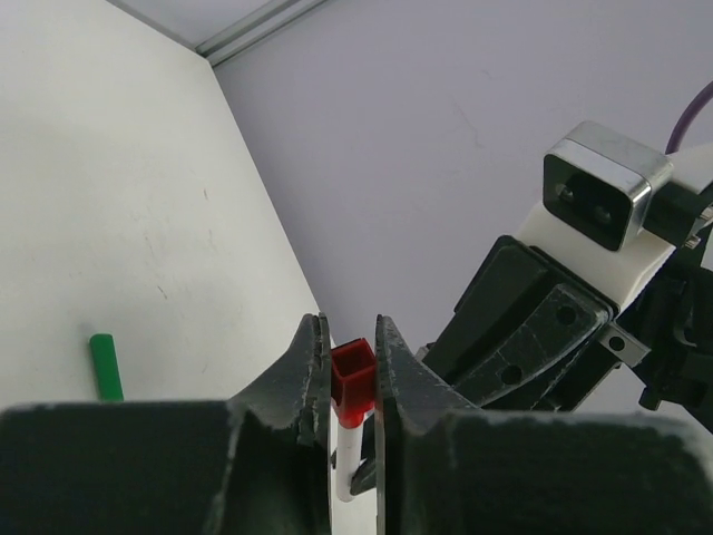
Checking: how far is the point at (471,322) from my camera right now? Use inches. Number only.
7.7

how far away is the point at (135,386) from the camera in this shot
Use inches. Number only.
10.8

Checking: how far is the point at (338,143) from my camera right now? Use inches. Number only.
24.3

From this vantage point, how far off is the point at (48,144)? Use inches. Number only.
11.2

